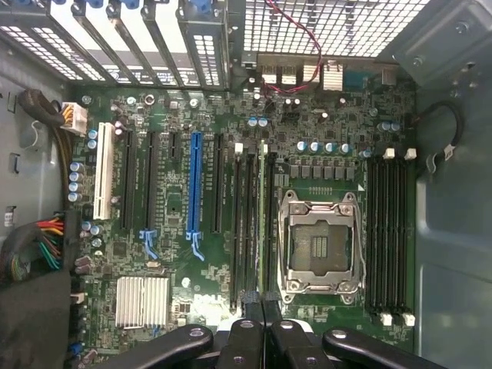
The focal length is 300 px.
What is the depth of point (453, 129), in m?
0.24
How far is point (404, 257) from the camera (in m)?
0.28
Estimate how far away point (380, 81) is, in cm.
27.3
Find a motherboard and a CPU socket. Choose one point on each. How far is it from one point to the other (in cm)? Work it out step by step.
Motherboard: pixel (212, 196), depth ≈ 27.6 cm
CPU socket: pixel (320, 253), depth ≈ 27.7 cm
Offset in the image plane ≈ 11.1 cm
Depth offset = 27.7 - 27.6 = 0.1 cm
Distance = √(offset in the image plane² + depth offset²) = √(11.1² + 0.1²) = 11.1 cm
